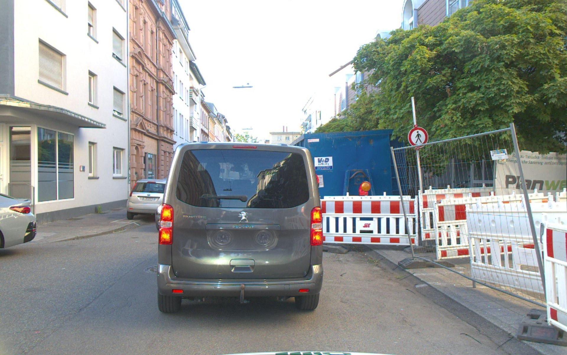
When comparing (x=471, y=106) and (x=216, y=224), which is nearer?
(x=216, y=224)

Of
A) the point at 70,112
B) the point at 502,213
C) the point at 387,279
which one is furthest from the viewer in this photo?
the point at 70,112

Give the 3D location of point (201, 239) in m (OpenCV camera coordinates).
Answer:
(-0.89, 0.64, 4.93)

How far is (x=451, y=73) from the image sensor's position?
12.1 meters

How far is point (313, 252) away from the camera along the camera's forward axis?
5.11 m

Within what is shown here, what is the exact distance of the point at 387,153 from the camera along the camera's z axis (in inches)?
466

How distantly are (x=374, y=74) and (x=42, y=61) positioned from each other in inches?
435

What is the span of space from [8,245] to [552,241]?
911 centimetres

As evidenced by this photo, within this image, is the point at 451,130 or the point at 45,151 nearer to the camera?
the point at 451,130

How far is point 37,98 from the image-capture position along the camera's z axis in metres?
15.0

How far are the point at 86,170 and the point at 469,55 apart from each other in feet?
50.6

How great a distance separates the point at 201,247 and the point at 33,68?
1266cm

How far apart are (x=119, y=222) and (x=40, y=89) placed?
15.7ft

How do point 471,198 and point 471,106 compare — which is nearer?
point 471,106

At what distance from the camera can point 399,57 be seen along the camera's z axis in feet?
34.7

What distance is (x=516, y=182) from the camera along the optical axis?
32.2 ft

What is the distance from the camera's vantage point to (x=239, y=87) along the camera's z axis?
3228 centimetres

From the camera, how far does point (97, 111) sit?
2063cm

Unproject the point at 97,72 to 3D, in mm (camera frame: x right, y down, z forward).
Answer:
(-8288, -4219, 20784)

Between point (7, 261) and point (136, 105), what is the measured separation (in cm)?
1974

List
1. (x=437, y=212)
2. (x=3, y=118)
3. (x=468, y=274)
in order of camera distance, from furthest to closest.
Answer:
(x=3, y=118) > (x=437, y=212) > (x=468, y=274)

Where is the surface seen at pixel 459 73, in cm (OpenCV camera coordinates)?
(396, -221, 1101)

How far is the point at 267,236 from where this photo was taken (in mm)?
5004
